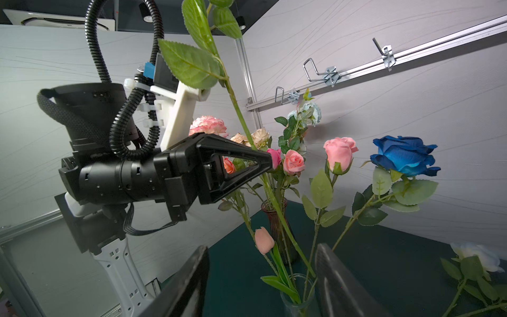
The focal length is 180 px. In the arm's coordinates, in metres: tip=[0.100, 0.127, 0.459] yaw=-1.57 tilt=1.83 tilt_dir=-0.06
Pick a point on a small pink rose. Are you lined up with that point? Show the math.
Small pink rose: at (294, 161)
Spot straight below the gripper: below the image
Offset right in the image: about 0.080 m
Offset up in the image: about 0.334 m
Image right, in the arm's axes = (cos(yaw), sin(yaw)) = (cos(-1.57), sin(-1.57)) = (0.001, -1.000)
Image up, in the arm's axes = (-sin(yaw), cos(yaw)) = (1.000, 0.001)
Move = offset right * image right + offset up * image up = 0.080 * (0.001, -1.000) + 0.334 * (1.000, 0.001) = (0.334, -0.080) m
New position = tip + move = (0.100, 0.127) + (0.334, -0.080) = (0.434, 0.047) m
Distance to move = sqrt(0.334^2 + (-0.080)^2) = 0.343 m
Lined up (within 0.02 m)? 0.343 >= 0.02, so no
